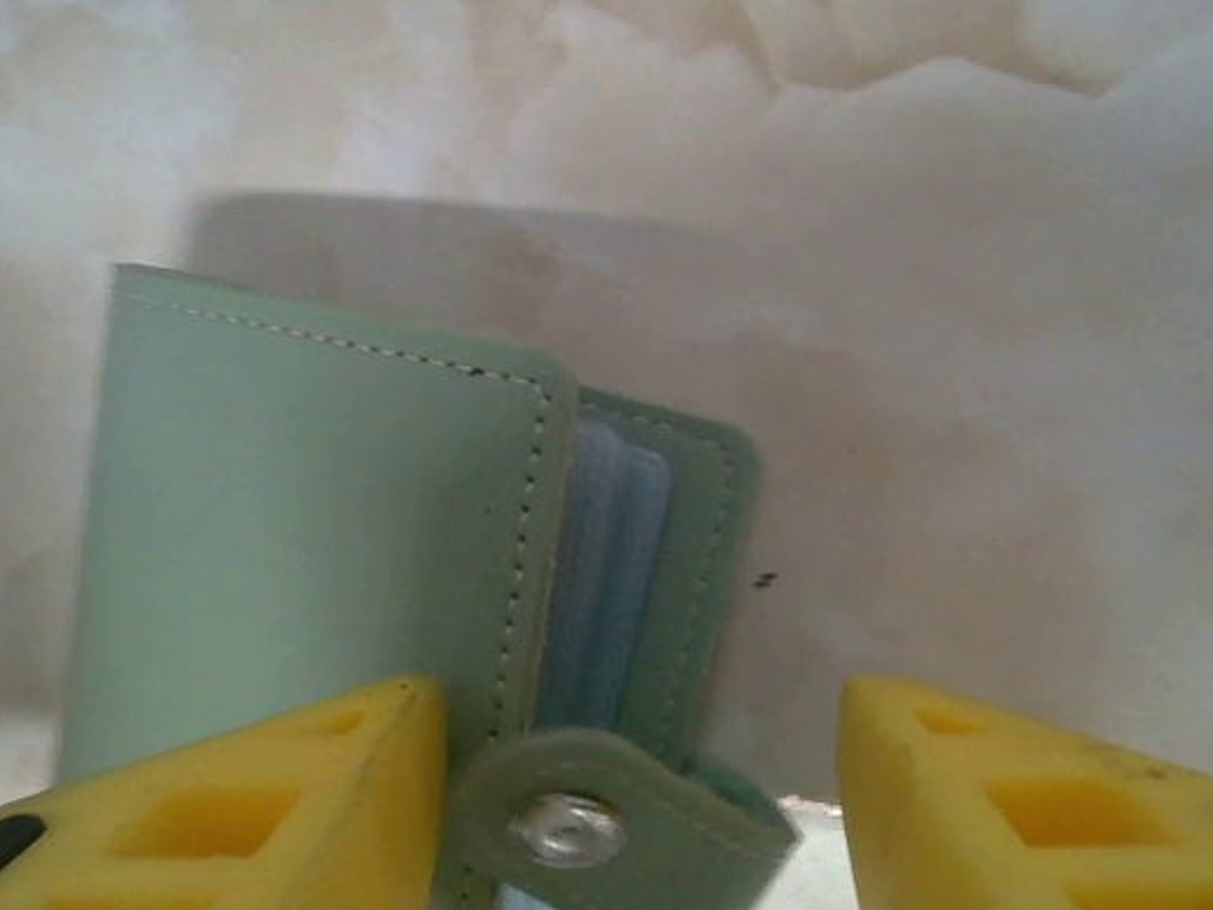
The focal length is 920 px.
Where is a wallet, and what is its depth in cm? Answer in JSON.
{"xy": [339, 498], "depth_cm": 9.8}
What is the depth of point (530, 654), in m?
0.093
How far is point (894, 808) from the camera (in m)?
0.075
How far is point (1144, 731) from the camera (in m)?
0.101
